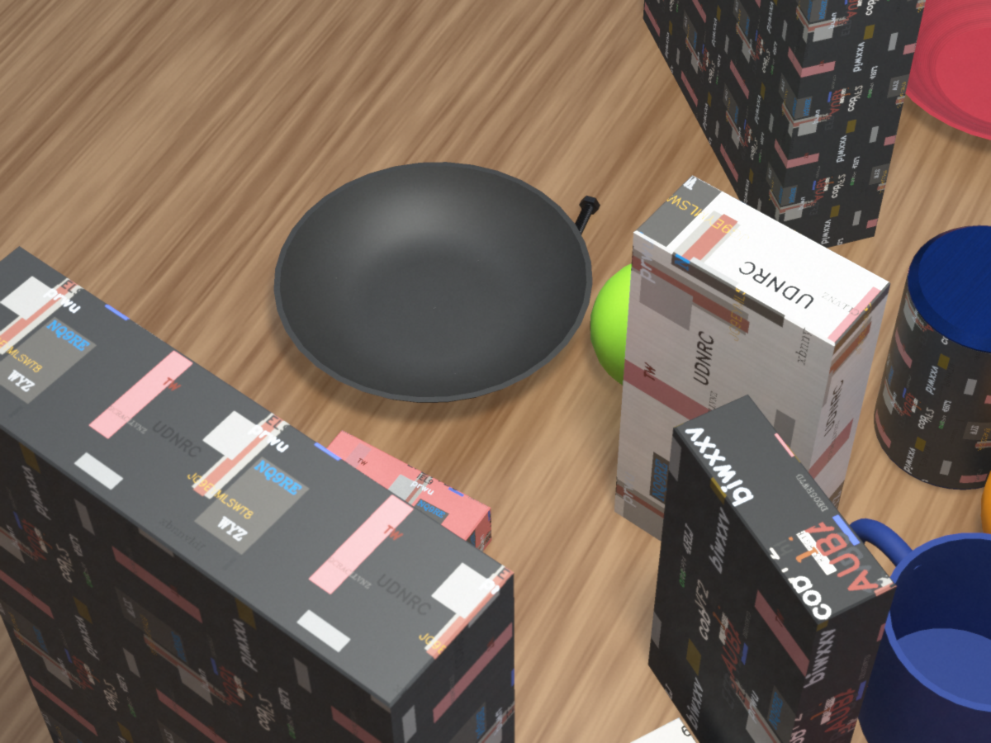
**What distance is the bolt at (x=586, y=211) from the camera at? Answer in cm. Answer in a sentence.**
Its depth is about 99.2 cm.

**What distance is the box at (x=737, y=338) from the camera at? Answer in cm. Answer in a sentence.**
Its depth is about 73.2 cm.

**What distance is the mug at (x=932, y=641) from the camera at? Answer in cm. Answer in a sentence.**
Its depth is about 83.5 cm.

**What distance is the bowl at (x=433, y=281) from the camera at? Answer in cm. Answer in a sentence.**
Its depth is about 96.8 cm.

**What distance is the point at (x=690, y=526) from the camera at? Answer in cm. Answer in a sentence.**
Its depth is about 71.8 cm.

